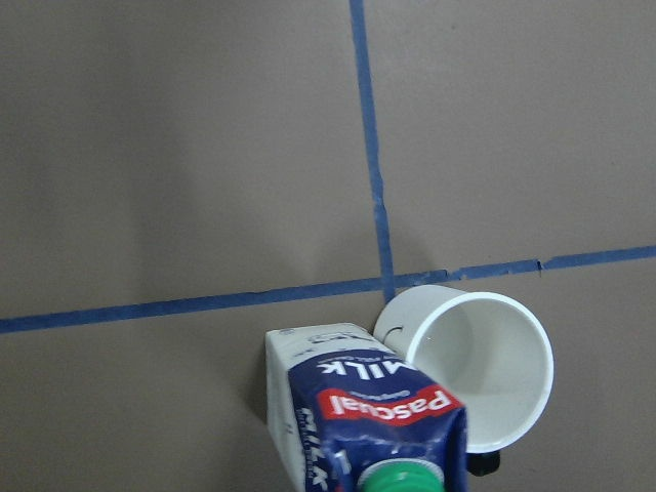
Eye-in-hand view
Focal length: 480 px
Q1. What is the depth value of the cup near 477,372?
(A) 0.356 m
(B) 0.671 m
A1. (A)

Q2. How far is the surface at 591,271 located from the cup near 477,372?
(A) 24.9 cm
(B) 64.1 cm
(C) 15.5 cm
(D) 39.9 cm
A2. (C)

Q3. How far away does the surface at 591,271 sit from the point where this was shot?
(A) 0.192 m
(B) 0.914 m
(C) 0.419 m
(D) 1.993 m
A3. (C)

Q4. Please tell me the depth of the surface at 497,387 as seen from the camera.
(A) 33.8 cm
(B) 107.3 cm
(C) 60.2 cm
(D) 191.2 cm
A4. (A)

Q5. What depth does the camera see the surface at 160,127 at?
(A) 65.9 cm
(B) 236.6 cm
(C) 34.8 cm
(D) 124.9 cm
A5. (C)

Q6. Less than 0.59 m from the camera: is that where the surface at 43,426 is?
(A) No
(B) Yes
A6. (B)

